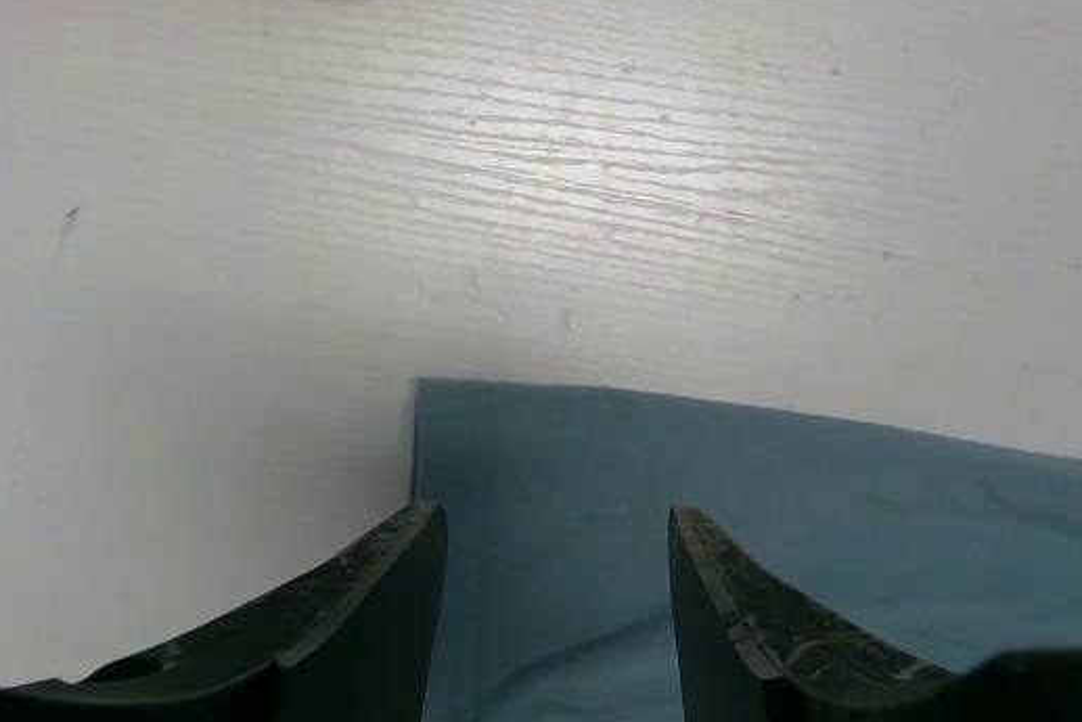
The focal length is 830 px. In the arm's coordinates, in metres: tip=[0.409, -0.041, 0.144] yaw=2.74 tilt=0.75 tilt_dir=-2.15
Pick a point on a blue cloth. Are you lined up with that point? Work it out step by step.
Blue cloth: at (963, 551)
Where the gripper would land if lowered straight down: (511, 426)
Gap right in the picture ≈ 0.166 m
Gap up in the picture ≈ -0.050 m
Picture right, in the arm's axes = (cos(yaw), sin(yaw)) = (cos(2.74), sin(2.74)) = (-0.920, 0.391)
Picture up, in the arm's axes = (-sin(yaw), cos(yaw)) = (-0.391, -0.920)
Move = gap right · picture right + gap up · picture up = 0.166 · (-0.920, 0.391) + (-0.050) · (-0.391, -0.920) = (-0.133, 0.111) m
Goal = tip + move = (0.409, -0.041) + (-0.133, 0.111) = (0.276, 0.070) m
Length of the move = √((-0.133)² + 0.111²) = 0.173 m
Lined up (within 0.02 m)? 0.173 ≥ 0.02, so no
